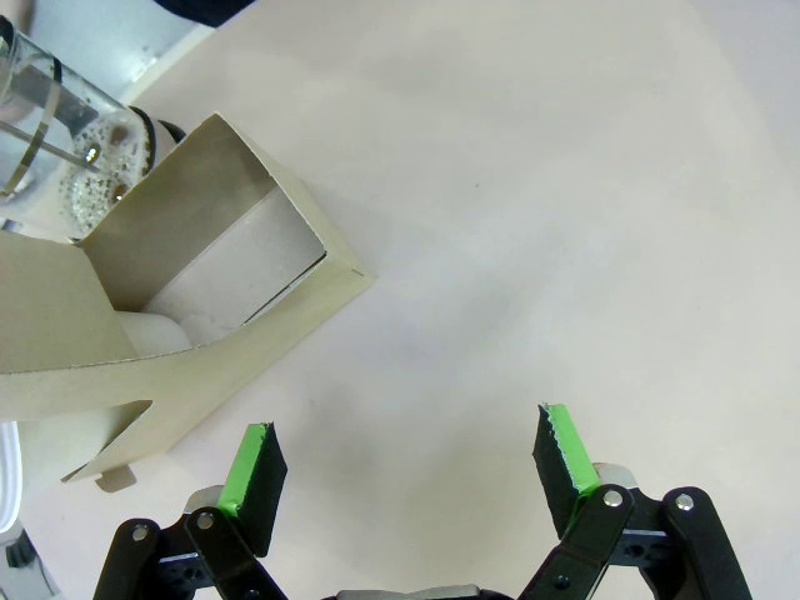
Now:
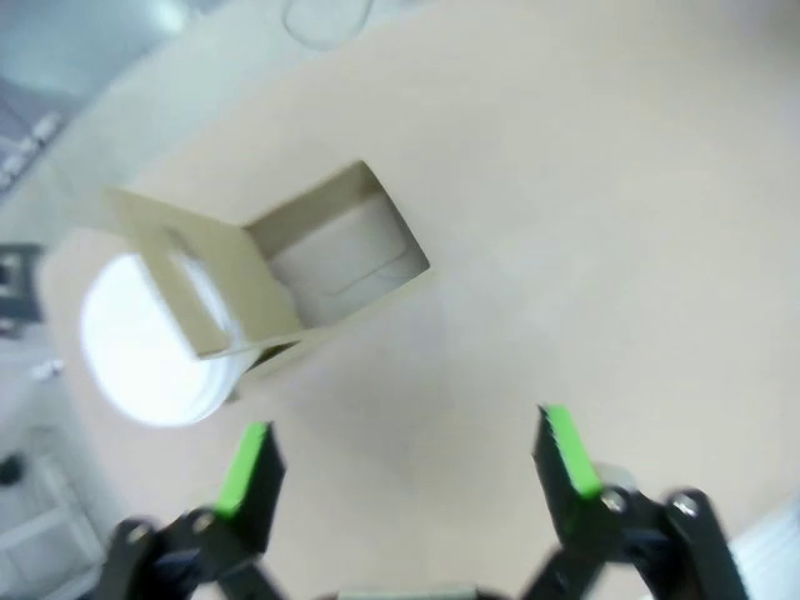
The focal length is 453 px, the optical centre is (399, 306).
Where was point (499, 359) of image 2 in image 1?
[485, 392]
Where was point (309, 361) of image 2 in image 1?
[221, 423]
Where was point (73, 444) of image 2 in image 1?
hidden
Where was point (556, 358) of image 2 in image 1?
[572, 378]
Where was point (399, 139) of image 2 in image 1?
[308, 105]
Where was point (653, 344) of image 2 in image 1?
[706, 335]
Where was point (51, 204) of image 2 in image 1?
hidden
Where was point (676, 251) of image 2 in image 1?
[715, 199]
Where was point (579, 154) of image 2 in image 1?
[557, 85]
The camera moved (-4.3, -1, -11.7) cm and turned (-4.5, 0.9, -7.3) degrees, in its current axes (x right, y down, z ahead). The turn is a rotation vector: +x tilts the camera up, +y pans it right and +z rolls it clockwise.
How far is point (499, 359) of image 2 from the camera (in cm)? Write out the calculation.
Same point in image 1: (485, 392)
Lens distortion: small
With the camera's turn undone = (485, 392) rotated by (4.5, -0.9, 7.3) degrees = (467, 365)
Shift in x = 467 − 499 = -32 px
Pixels from centre = 467 − 399 = 68 px
Depth = (focal length × move right − pixels from centre × move ahead) ÷ shift = (453 × (-4.3) − 68 × (-11.7)) ÷ (-32) = (-1947.9 − (-795.6)) ÷ (-32) = -1152.3 ÷ (-32) = 36.0 cm
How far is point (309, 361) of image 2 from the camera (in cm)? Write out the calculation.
Same point in image 1: (221, 423)
Lens distortion: too large to triangulate
Depth ≈ 37.1 cm
